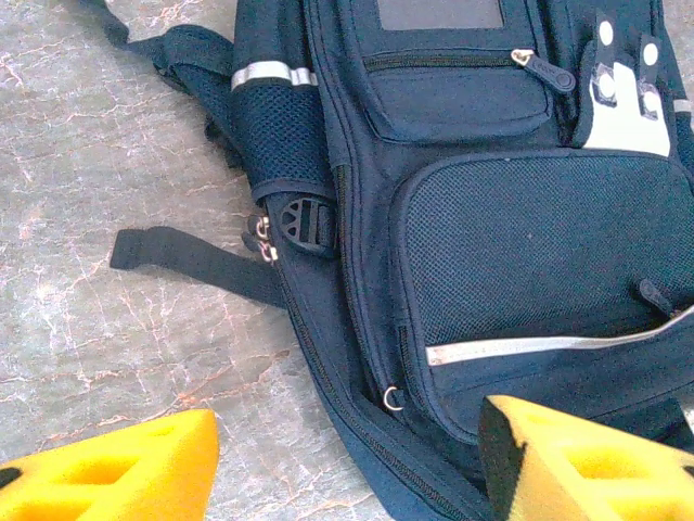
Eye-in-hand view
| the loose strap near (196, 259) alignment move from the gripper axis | left 10 cm, down 5 cm |
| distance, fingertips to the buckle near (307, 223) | 15 cm |
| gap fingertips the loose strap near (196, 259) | 21 cm |
